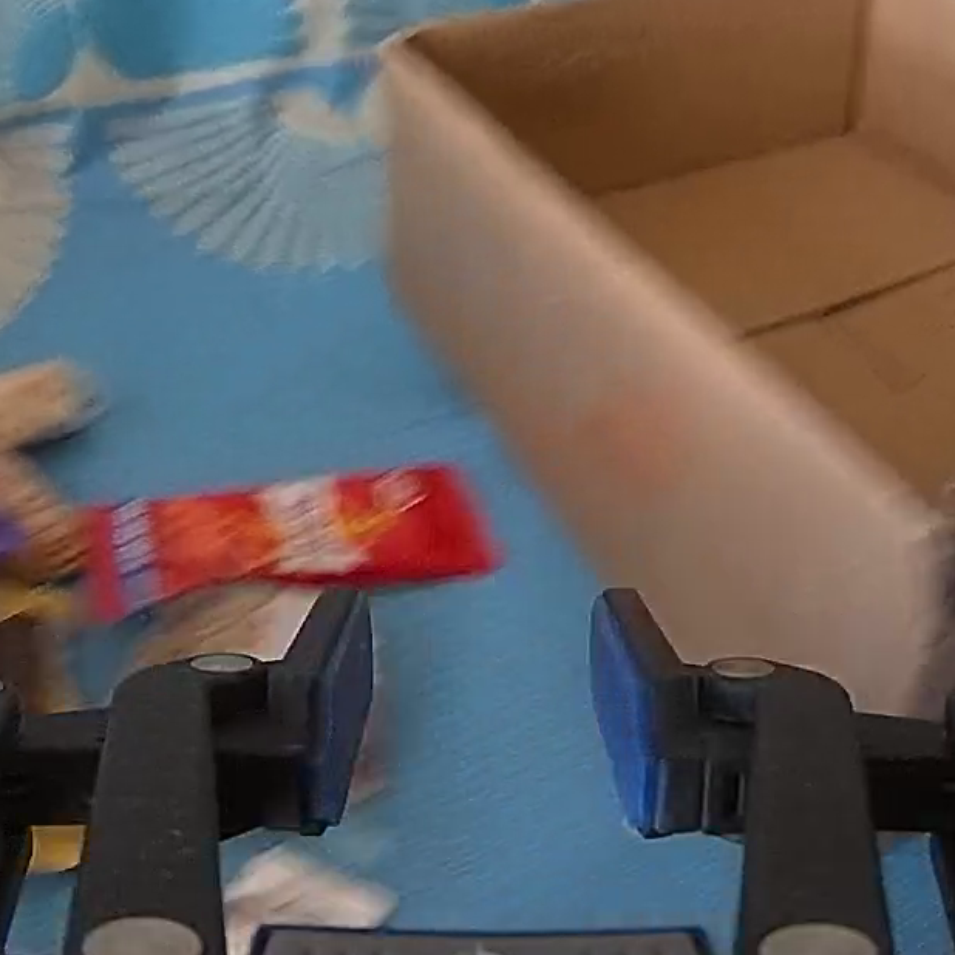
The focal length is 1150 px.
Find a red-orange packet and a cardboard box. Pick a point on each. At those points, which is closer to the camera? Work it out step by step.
Red-orange packet: pixel (380, 529), depth: about 41.4 cm
Cardboard box: pixel (740, 249), depth: about 52.6 cm
Depths: 41.4 < 52.6
Closer: red-orange packet
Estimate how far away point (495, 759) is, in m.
0.34
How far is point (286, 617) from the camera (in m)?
0.35
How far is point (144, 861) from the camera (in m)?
0.07
